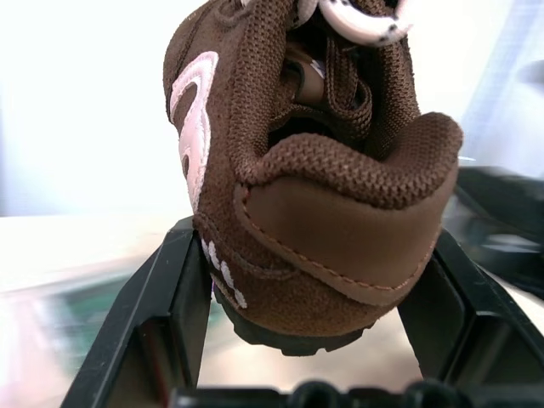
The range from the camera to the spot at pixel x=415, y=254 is 6.1 cm.
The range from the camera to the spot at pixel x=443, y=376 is 7.0 cm.
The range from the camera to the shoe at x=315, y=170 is 5.3 cm.
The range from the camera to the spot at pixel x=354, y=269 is 5.9 cm.
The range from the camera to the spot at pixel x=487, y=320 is 6.2 cm.
